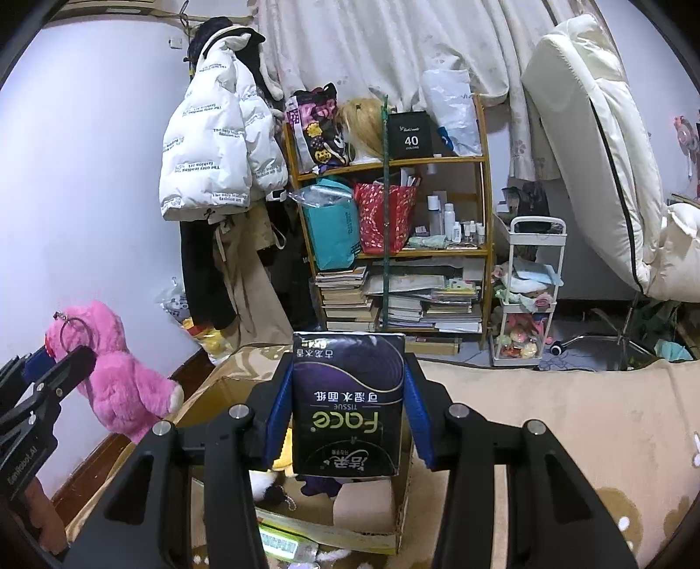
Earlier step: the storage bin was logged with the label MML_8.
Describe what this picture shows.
A gripper holds a dark pack of face tissues over an open box on a bed, in a room with a full shelf, hanging coats and a wheeled cart, while another gripper at the left holds a pink plush toy.
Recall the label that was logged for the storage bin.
The storage bin was logged with the label MML_8.
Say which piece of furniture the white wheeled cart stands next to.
The white wheeled cart stands next to the shelf unit.
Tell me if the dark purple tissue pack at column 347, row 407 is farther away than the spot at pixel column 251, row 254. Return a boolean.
False
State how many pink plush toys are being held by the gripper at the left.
One
